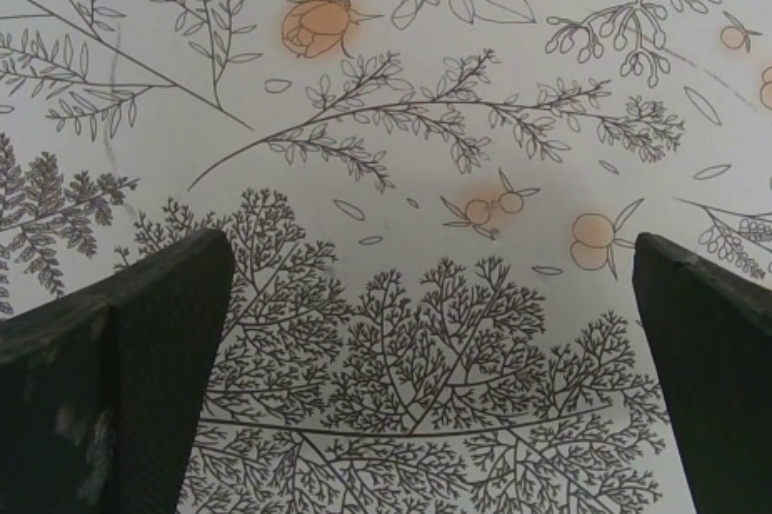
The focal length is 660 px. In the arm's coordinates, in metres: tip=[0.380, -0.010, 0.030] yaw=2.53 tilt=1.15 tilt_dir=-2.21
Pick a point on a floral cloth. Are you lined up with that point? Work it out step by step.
Floral cloth: pixel (399, 62)
Where the gripper would land if lowered vertically: (425, 257)
Error right in the image ≈ -0.007 m
Error up in the image ≈ 0.052 m
Image right, in the arm's axes = (cos(yaw), sin(yaw)) = (cos(2.53), sin(2.53)) = (-0.819, 0.574)
Image up, in the arm's axes = (-sin(yaw), cos(yaw)) = (-0.574, -0.819)
Move = error right · image right + error up · image up = -0.007 · (-0.819, 0.574) + 0.052 · (-0.574, -0.819) = (-0.024, -0.047) m
Goal = tip + move = (0.380, -0.010) + (-0.024, -0.047) = (0.356, -0.057) m
Distance to move = √((-0.024)² + (-0.047)²) = 0.053 m
Lined up (within 0.02 m)? 0.053 ≥ 0.02, so no
